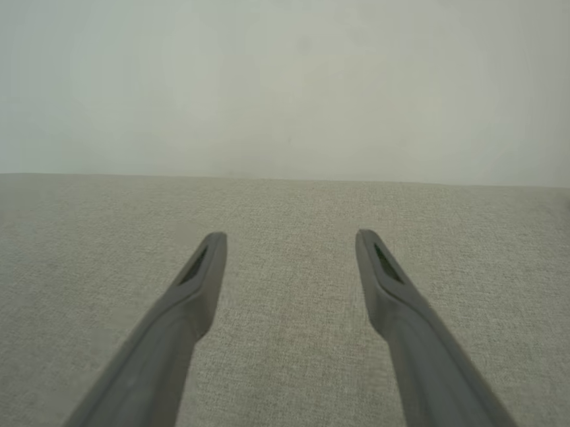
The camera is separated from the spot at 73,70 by 58.6 cm.
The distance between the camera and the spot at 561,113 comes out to 41.9 cm.
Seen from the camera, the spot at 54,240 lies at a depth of 28.7 cm.
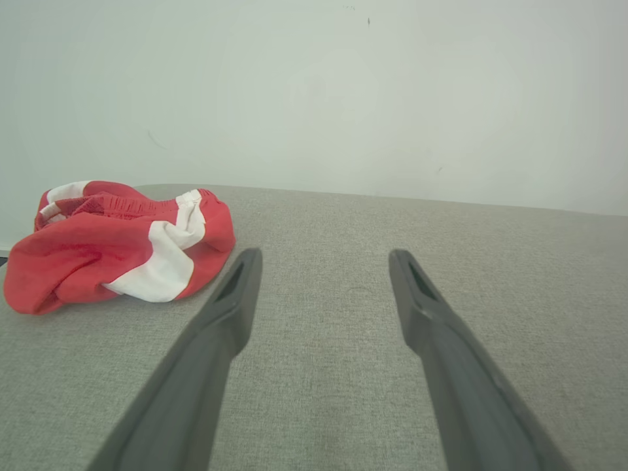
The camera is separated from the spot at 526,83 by 57.9 cm.
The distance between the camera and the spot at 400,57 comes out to 56.6 cm.
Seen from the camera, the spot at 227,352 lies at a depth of 8.0 cm.
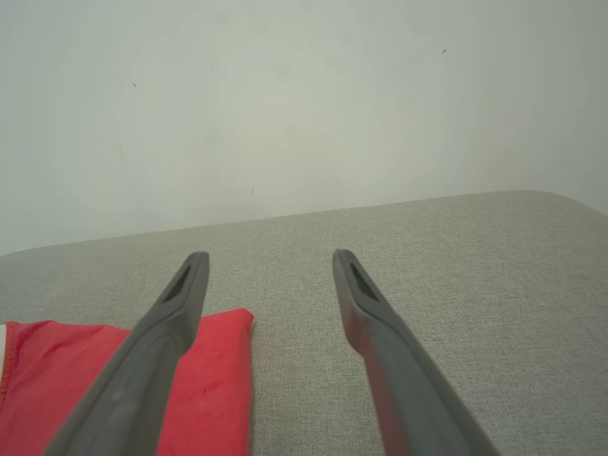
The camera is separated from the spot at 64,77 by 60.0 cm.
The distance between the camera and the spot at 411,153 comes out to 63.2 cm.
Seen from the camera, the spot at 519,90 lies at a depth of 58.1 cm.
